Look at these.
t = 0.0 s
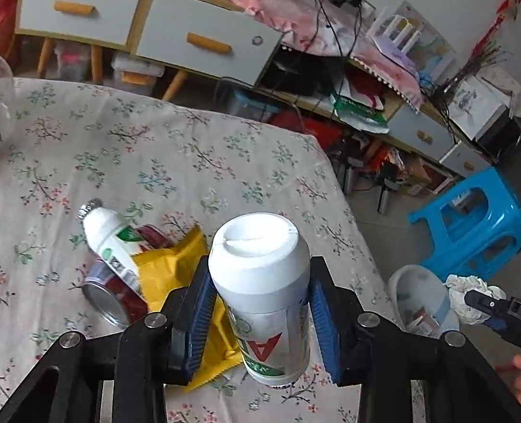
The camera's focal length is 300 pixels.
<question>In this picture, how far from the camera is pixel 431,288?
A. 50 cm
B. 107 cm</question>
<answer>A</answer>
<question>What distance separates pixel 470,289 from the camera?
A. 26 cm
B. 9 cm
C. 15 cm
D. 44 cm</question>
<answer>A</answer>
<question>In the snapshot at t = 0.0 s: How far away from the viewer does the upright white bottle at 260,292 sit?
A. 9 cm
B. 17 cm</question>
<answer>A</answer>
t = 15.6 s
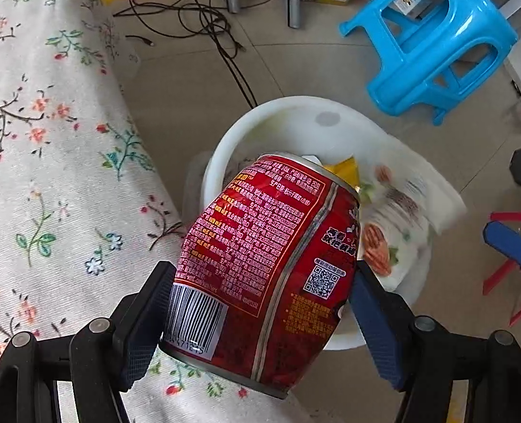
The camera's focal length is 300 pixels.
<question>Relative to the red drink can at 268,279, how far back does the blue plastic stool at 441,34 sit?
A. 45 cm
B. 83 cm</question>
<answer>A</answer>
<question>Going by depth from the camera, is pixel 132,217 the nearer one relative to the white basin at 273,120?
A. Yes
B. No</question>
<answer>A</answer>
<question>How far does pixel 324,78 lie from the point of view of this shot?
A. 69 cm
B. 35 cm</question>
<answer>A</answer>
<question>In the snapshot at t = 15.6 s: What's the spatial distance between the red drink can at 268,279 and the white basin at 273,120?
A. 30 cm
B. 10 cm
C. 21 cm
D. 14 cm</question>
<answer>D</answer>
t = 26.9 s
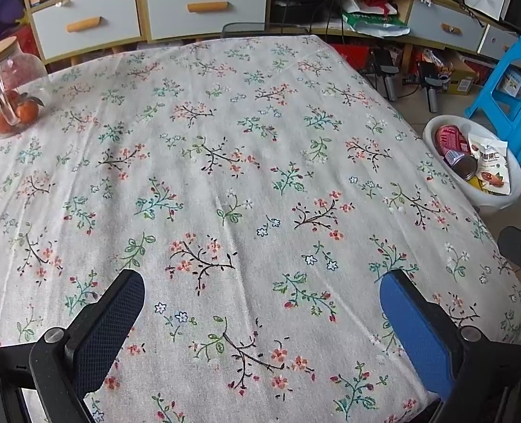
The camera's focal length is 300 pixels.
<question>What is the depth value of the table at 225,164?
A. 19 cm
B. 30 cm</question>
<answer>B</answer>
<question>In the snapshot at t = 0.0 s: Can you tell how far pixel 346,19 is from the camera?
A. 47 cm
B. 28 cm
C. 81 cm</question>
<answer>C</answer>
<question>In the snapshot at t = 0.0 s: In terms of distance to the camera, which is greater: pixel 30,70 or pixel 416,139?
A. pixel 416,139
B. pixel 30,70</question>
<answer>A</answer>
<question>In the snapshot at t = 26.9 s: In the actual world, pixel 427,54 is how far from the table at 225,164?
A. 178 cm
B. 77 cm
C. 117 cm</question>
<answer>C</answer>
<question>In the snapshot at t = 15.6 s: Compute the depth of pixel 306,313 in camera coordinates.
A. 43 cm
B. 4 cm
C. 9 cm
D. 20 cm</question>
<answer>C</answer>
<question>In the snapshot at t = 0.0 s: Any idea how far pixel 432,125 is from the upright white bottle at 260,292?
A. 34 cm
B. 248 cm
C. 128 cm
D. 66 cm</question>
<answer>C</answer>
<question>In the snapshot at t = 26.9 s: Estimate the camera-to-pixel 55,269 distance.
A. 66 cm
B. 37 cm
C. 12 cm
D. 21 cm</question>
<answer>D</answer>
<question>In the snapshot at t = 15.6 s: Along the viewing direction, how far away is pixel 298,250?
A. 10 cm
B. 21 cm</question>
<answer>A</answer>
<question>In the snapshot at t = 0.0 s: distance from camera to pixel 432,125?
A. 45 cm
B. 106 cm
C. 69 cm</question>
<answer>B</answer>
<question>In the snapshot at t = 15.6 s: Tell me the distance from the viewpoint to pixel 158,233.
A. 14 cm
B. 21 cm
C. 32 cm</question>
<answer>A</answer>
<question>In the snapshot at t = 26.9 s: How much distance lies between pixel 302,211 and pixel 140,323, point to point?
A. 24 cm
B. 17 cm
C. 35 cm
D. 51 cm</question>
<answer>B</answer>
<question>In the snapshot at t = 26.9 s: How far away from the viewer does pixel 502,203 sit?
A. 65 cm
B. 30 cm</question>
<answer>B</answer>
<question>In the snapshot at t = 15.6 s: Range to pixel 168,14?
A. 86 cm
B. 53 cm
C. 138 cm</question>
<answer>B</answer>
